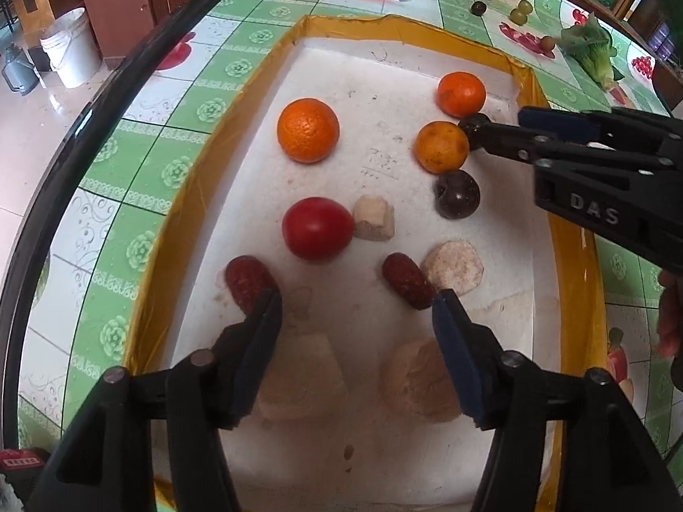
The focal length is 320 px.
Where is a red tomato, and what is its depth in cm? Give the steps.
Position in the image: (317, 227)
Opposite edges: (281, 229), (354, 229)
Apparent size = 354 - 281 = 73 px
True size ≈ 3.3 cm
Depth = focal length · true size / apparent size = 320 · 3.3 / 73 = 14.5 cm
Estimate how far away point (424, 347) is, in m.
0.113
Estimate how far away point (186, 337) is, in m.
0.122
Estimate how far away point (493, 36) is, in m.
0.307
